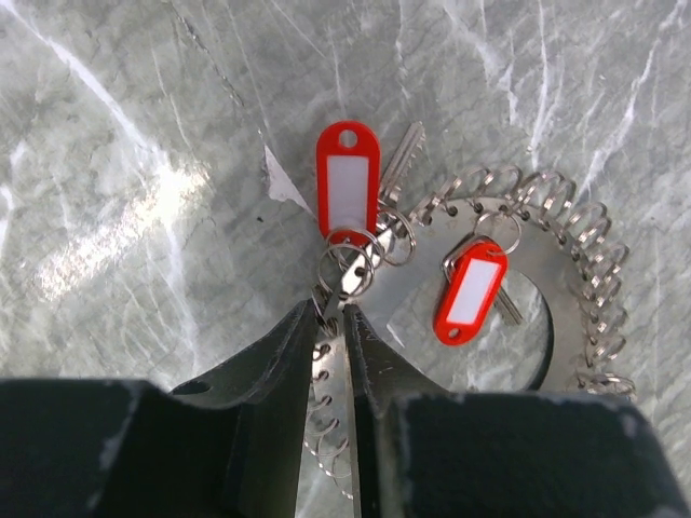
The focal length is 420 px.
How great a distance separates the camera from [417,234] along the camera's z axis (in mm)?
172

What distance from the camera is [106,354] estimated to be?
0.157 m

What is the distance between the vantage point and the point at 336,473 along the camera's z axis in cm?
19.2

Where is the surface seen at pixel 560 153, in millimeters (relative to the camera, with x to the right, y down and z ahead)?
(93, -46, 179)

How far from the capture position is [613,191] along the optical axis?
7.48 inches

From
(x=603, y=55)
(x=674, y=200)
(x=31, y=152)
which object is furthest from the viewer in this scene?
(x=674, y=200)

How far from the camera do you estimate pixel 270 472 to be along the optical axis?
0.236 ft

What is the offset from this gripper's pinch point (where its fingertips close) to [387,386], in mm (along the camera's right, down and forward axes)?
(14, 5, -72)

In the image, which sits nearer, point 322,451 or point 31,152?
point 31,152

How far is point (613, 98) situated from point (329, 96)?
12.4cm

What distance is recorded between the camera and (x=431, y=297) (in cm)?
18.1

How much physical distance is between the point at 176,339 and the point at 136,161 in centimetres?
6.7

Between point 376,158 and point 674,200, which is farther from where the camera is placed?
point 674,200

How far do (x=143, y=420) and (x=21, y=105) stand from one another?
14.5 centimetres

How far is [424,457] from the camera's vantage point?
30 millimetres

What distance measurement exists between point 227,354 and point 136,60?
109 mm

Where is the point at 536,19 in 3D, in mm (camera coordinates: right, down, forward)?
(75, -94, 163)

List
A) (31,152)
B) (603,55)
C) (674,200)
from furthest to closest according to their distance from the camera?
1. (674,200)
2. (603,55)
3. (31,152)

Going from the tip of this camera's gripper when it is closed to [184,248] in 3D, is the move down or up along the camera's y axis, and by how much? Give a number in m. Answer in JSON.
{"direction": "up", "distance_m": 0.022}

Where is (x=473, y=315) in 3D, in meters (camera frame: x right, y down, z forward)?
(0.056, 0.023, 0.181)

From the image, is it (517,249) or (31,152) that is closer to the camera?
(31,152)

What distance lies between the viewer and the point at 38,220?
0.464 feet

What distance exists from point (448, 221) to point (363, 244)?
0.124 feet

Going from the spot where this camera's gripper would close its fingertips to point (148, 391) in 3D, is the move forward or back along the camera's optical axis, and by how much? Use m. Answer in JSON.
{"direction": "back", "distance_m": 0.114}

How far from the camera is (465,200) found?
17.3 centimetres

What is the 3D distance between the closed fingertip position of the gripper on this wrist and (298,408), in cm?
4.6

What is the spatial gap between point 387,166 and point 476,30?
6.1cm
